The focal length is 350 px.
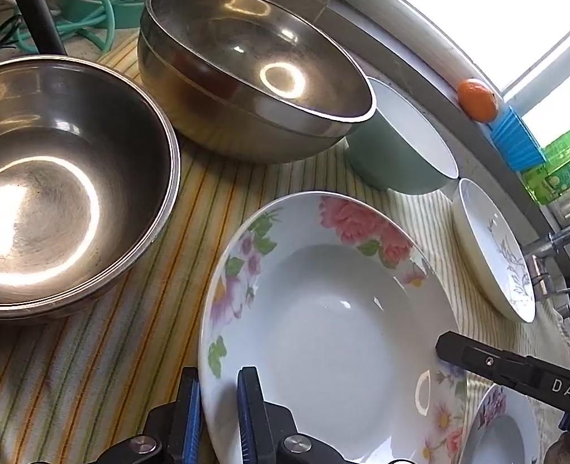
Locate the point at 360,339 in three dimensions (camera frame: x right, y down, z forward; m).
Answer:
(0.045, 0.059, 0.188)

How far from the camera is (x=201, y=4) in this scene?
18.8cm

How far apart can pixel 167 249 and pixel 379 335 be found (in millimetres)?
132

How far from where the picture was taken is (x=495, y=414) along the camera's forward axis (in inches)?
8.44

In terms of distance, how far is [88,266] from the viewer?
12.2 cm

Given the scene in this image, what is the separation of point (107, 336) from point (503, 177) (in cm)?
63.6

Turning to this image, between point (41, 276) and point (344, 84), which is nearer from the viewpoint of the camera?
point (41, 276)

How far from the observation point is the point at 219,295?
0.125 meters

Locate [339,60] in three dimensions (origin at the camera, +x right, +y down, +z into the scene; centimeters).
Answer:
(4.3, -12.3, 22.5)

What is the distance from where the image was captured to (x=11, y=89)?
0.102 meters

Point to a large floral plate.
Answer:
(333, 330)

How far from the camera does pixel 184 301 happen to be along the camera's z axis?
15.0cm

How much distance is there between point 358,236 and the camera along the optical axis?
0.643 feet

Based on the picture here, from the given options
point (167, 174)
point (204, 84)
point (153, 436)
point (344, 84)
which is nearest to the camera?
point (153, 436)

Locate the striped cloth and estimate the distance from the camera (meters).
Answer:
(12, 392), 0.090 meters

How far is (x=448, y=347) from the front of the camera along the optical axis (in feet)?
0.614

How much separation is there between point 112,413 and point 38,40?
21.8cm

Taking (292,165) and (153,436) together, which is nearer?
(153,436)

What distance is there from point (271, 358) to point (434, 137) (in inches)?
10.02
